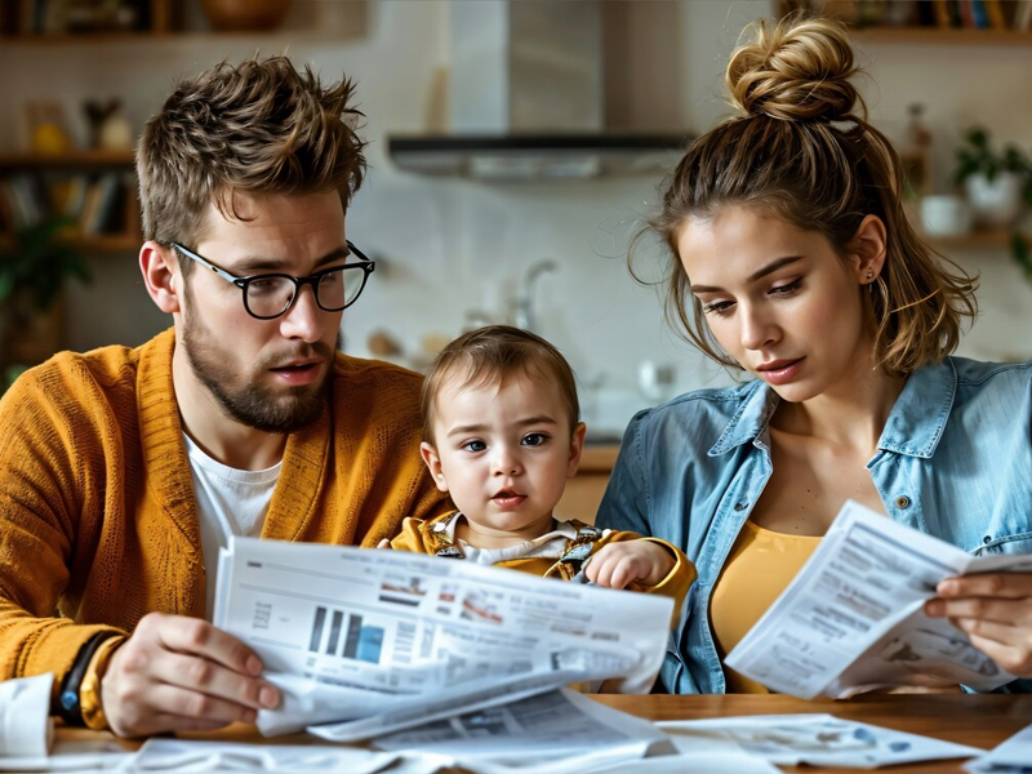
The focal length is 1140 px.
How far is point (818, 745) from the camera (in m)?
1.122
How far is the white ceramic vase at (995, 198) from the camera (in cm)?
471.1
